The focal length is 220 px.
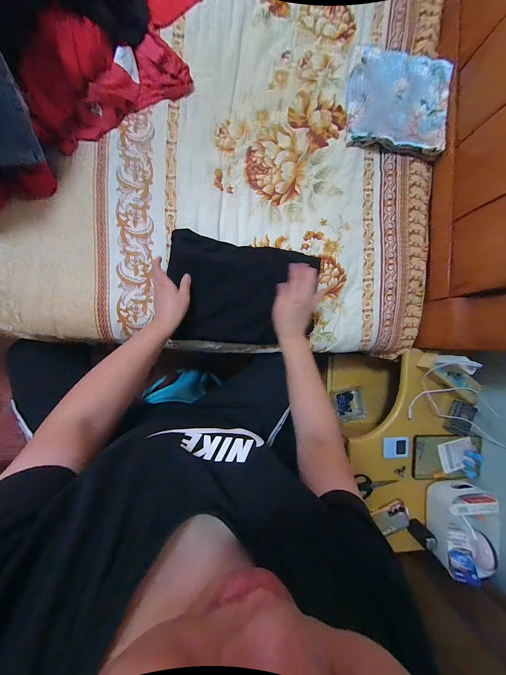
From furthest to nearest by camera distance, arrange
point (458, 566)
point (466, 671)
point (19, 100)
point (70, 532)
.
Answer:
1. point (458, 566)
2. point (466, 671)
3. point (19, 100)
4. point (70, 532)

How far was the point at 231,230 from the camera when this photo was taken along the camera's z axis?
20.07 inches

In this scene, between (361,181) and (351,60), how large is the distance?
0.263 meters

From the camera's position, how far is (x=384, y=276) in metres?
0.524

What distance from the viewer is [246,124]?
20.07 inches

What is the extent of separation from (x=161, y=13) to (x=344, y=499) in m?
0.956

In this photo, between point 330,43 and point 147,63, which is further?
point 330,43

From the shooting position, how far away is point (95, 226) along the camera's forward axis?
46.1 cm

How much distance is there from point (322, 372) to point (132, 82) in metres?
0.860

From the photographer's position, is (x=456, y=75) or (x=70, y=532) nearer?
(x=70, y=532)

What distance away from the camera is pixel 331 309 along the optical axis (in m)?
0.531

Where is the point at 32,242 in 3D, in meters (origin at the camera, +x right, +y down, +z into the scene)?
(-0.451, -0.195, 0.447)

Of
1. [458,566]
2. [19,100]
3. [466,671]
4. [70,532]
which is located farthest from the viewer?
[458,566]

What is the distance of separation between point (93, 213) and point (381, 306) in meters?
0.676

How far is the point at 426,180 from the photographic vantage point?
54.8 cm

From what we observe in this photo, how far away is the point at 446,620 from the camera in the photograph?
50.3cm

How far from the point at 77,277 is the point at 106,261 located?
0.225 feet

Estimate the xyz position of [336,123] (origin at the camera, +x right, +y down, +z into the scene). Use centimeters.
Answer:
(19.9, -51.1, 52.2)

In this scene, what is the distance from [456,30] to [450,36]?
0.049ft

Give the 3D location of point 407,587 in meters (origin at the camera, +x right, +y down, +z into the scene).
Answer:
(0.155, 0.250, 0.218)

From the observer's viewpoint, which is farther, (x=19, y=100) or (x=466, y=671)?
(x=466, y=671)

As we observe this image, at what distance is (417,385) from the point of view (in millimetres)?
596

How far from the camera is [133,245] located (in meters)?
0.469
